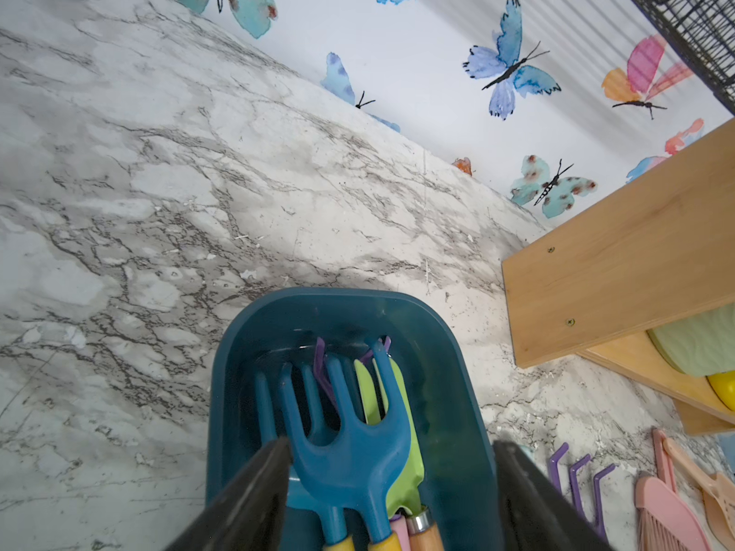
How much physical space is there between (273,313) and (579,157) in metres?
0.543

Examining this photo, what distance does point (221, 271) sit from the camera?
25.0 centimetres

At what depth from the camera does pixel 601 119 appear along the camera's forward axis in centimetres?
44.3

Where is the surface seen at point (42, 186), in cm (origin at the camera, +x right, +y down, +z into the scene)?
(-21.7, -5.6, 22.5)

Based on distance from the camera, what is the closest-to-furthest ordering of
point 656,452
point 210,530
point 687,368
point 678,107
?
1. point 210,530
2. point 687,368
3. point 656,452
4. point 678,107

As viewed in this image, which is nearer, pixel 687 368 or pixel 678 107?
pixel 687 368

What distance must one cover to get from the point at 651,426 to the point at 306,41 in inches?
26.81

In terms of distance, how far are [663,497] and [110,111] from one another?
67.6 cm

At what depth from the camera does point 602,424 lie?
0.364 metres

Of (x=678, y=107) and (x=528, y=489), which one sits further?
(x=678, y=107)

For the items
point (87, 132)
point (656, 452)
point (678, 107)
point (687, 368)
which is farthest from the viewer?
point (678, 107)

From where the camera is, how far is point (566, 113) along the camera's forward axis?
0.443 m

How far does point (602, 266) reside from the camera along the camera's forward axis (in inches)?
11.85

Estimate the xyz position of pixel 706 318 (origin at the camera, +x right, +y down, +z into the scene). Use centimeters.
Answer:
(37.8, 4.5, 31.6)

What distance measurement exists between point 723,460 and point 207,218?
2.632 ft

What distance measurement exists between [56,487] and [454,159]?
1.769 feet

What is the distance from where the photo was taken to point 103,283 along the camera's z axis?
8.35 inches

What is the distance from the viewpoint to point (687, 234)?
248 millimetres

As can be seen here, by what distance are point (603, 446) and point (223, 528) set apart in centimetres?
44.0

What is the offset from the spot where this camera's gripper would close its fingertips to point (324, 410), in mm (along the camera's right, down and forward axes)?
(-35, 33, 116)

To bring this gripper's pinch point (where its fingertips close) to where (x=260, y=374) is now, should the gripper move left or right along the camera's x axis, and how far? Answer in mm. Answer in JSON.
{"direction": "left", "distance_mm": 75}

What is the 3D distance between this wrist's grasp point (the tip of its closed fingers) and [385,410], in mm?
113

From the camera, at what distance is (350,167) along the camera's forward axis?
381 millimetres

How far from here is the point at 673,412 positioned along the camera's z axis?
452 millimetres

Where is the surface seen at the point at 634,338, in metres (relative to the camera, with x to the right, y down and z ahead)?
(0.322, 0.071, 0.349)

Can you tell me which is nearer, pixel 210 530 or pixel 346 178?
pixel 210 530

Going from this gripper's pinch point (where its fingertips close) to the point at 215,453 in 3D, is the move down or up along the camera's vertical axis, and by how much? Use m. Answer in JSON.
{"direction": "down", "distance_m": 0.021}
